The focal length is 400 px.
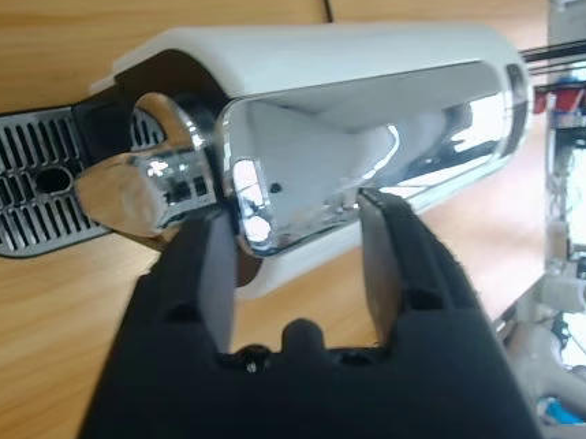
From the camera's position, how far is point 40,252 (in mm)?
252

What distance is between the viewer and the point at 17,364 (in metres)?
0.27

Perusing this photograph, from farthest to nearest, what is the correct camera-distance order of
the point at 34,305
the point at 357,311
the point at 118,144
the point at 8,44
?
the point at 357,311
the point at 34,305
the point at 8,44
the point at 118,144

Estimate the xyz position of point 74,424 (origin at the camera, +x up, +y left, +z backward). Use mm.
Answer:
(-153, 163, -301)

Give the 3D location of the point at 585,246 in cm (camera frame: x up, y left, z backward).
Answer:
(-11.8, -126.1, -173.0)

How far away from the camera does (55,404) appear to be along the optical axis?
29.1 cm

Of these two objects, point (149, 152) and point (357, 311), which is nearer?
point (149, 152)

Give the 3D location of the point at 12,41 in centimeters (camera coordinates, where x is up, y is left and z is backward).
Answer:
(10.8, 17.1, -24.9)

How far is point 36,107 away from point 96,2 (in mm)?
83

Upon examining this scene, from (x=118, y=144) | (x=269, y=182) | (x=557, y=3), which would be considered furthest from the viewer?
(x=557, y=3)

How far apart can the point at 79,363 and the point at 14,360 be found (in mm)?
42

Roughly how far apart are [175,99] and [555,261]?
1935 mm

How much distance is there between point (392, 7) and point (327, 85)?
1.322ft

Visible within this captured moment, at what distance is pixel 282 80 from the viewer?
13.1 centimetres

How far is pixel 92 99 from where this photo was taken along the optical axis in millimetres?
227

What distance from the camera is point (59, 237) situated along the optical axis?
0.846 ft

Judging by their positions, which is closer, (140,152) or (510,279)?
(140,152)

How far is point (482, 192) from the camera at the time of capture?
26.65 inches

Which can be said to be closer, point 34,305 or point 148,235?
point 148,235

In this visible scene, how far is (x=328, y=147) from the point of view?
5.54 inches

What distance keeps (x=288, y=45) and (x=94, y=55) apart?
20.2cm

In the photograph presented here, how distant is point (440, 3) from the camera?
1.757ft

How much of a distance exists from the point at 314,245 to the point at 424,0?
0.49 meters
